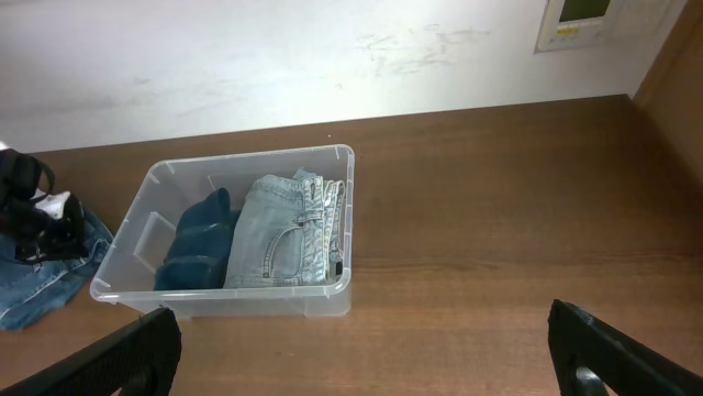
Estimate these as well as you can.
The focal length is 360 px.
Which one is more distant from the lens: the spot at x=622, y=190 or the spot at x=236, y=264? It would be the spot at x=622, y=190.
Does the spot at x=547, y=163 lie beyond 200 centimetres of the camera? Answer yes or no. no
what is distance of the spot at x=79, y=81 to the camera
No need to be exact. Approximately 83 centimetres.
I want the depth gap: how far behind the spot at x=198, y=296 is the spot at x=278, y=334? No need to be exact. Around 8 centimetres deeper.
